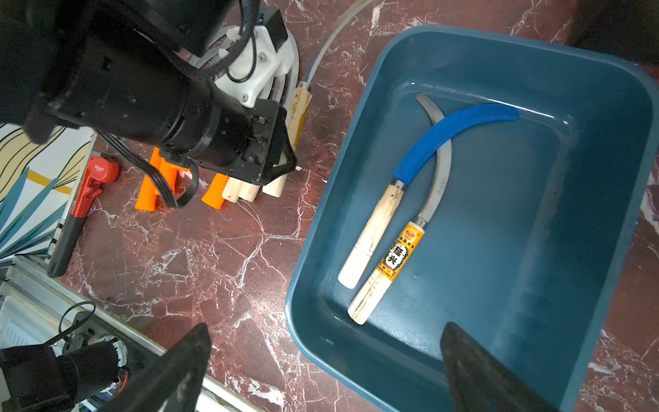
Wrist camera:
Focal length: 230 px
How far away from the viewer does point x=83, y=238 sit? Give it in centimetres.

roughly 41.9 centimetres

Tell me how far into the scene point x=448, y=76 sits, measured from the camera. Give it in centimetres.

roughly 29.0 centimetres

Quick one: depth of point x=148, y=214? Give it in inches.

roughly 15.4 inches

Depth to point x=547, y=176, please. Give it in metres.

roughly 0.264 metres

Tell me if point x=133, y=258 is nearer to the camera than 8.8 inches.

no

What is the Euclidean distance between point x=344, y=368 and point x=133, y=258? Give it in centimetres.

roughly 38.0 centimetres

